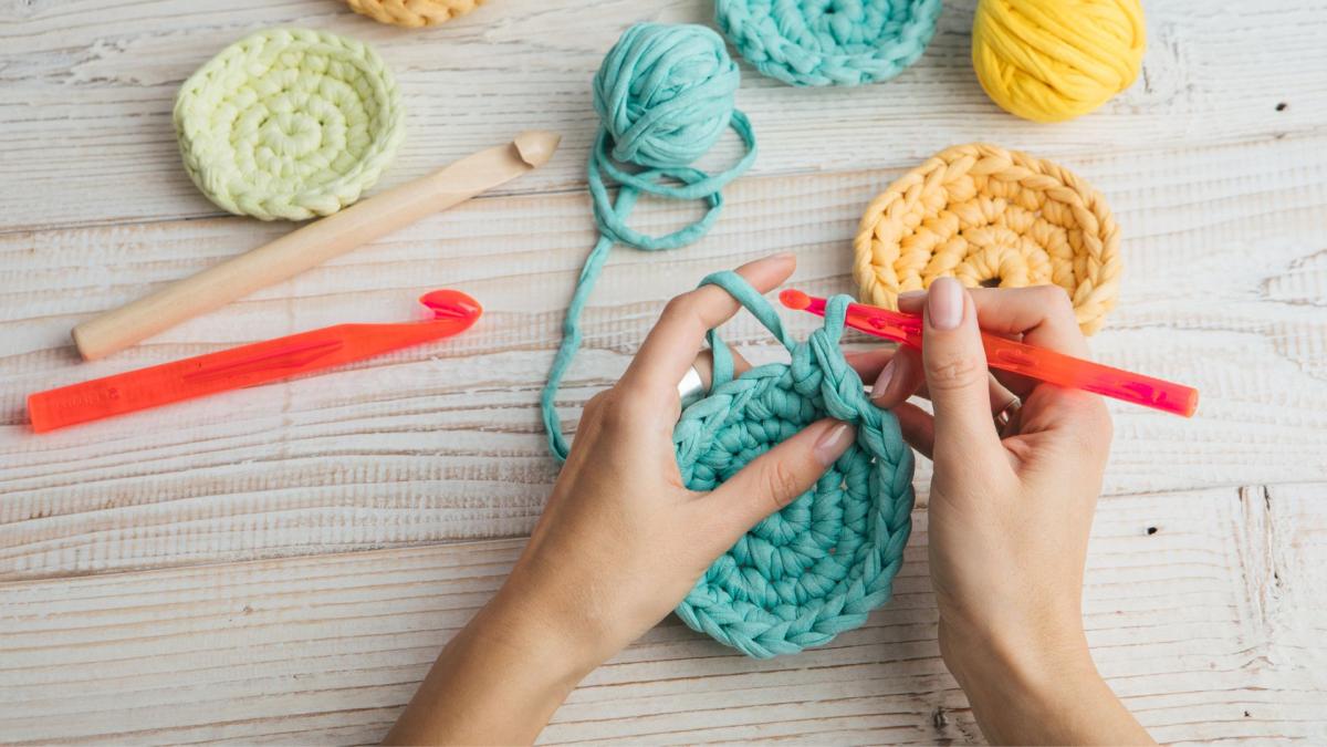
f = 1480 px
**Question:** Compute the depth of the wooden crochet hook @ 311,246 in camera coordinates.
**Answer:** approx. 47.6 cm

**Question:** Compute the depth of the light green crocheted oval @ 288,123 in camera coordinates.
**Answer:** approx. 49.7 cm

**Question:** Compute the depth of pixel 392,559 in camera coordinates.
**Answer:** approx. 45.4 cm

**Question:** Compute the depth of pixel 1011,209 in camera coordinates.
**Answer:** approx. 48.4 cm

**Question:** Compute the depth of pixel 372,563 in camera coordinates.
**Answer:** approx. 45.3 cm

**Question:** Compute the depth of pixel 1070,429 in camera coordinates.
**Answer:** approx. 40.9 cm

